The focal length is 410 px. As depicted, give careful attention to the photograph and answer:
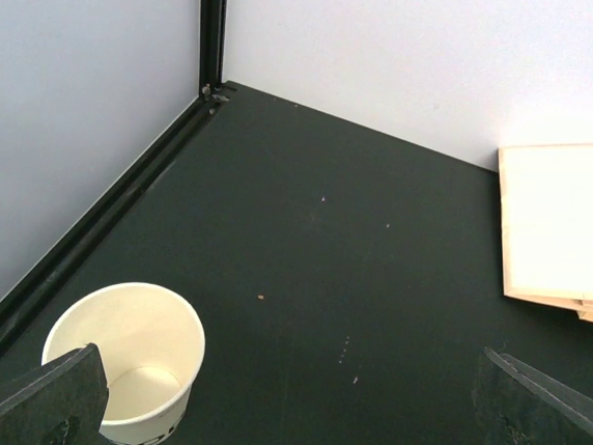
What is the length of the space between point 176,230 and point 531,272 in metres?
0.397

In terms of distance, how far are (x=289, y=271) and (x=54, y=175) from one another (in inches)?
10.14

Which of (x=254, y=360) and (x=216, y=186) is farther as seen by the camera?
(x=216, y=186)

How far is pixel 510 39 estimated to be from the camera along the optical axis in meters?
0.522

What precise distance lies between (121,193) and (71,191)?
0.214 feet

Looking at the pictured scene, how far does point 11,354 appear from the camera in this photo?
0.319 meters

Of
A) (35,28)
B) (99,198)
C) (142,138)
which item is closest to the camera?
(35,28)

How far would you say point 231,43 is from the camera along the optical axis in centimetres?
63.6

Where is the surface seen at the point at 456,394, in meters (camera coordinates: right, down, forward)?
(0.146, 0.157, 0.367)

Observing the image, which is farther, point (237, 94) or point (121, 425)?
point (237, 94)

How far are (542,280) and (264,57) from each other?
0.490 meters

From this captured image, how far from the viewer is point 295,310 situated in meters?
0.394

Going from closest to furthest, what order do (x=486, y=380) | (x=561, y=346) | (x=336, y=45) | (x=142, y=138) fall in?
(x=486, y=380), (x=561, y=346), (x=142, y=138), (x=336, y=45)

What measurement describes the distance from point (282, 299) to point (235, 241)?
85mm

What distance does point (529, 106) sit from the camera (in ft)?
1.866

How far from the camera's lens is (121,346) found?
0.287 meters

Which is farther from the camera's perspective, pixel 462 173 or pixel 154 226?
pixel 462 173

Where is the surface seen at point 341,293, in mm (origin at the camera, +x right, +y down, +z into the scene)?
(46, 73, 419)

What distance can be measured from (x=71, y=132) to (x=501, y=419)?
0.444 m

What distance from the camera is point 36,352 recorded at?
32.4cm

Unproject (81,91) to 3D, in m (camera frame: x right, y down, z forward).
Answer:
(-0.216, -0.131, 0.404)

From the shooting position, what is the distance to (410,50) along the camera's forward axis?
566mm

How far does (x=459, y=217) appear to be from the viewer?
1.760 ft
